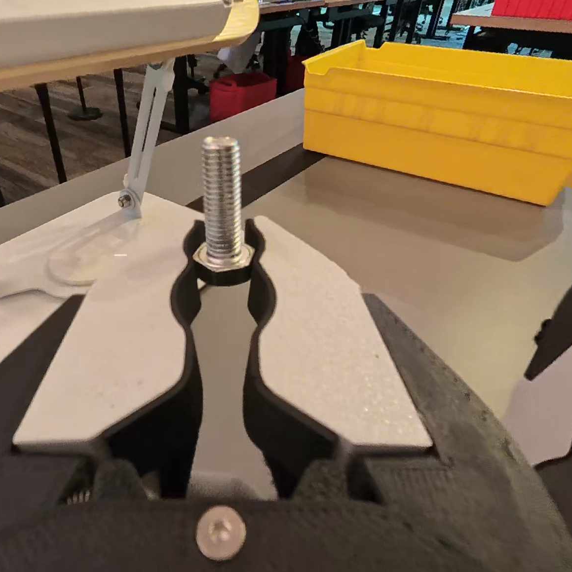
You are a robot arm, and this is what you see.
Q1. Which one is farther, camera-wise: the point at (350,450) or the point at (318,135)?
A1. The point at (318,135) sits farther back.

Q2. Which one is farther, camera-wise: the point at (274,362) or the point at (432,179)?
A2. The point at (432,179) sits farther back.

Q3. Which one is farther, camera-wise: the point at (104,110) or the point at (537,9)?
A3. The point at (104,110) sits farther back.

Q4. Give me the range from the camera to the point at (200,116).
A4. 111.5 inches from the camera.

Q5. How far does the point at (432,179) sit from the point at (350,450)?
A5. ~17.9 inches

